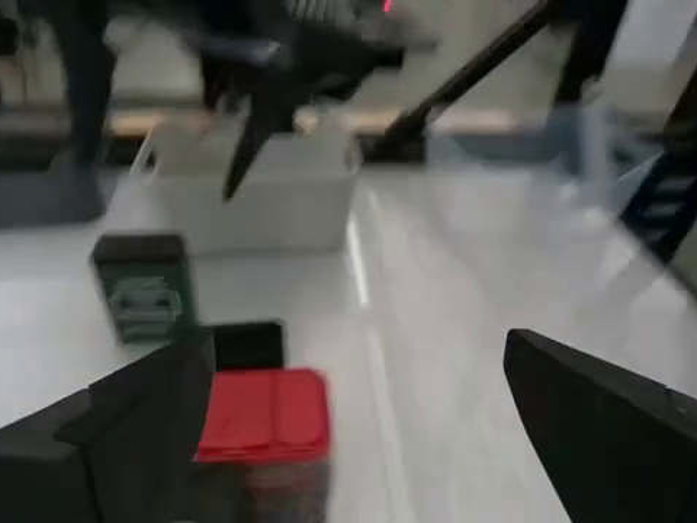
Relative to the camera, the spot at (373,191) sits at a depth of 53 cm.
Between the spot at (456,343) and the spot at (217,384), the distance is 20 cm.
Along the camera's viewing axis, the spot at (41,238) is 43 cm out.
